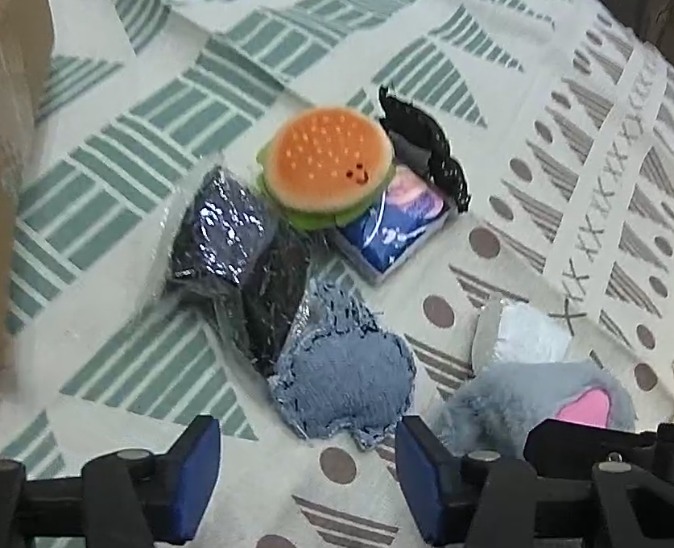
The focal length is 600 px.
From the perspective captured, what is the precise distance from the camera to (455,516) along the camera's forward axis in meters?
0.09

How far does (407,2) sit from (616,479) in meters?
0.39

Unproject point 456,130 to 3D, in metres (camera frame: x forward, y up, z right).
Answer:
(0.344, 0.085, 0.071)

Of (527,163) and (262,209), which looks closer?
(262,209)

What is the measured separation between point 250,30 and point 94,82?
3.74 inches

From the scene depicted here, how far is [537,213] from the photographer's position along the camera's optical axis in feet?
1.12

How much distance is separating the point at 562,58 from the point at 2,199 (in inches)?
15.49

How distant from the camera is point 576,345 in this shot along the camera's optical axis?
29.4cm

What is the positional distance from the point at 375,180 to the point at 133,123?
0.13m

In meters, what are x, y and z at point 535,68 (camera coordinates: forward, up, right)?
(0.405, 0.150, 0.146)

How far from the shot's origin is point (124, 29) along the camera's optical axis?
0.31 m

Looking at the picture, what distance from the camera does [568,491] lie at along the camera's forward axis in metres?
0.09

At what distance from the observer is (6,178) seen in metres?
0.20

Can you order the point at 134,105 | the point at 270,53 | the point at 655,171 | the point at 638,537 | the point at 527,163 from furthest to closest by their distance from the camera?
1. the point at 655,171
2. the point at 527,163
3. the point at 270,53
4. the point at 134,105
5. the point at 638,537

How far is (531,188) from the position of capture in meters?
0.35

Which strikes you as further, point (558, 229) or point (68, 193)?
point (558, 229)

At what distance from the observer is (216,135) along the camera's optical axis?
11.44 inches

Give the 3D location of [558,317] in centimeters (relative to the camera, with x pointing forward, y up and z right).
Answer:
(29.7, -2.2, 11.5)

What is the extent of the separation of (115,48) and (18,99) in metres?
0.11

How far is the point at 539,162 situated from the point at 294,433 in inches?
9.36

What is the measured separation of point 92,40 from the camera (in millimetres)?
304

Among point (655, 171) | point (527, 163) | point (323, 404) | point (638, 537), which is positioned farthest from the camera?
point (655, 171)

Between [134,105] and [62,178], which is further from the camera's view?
[134,105]
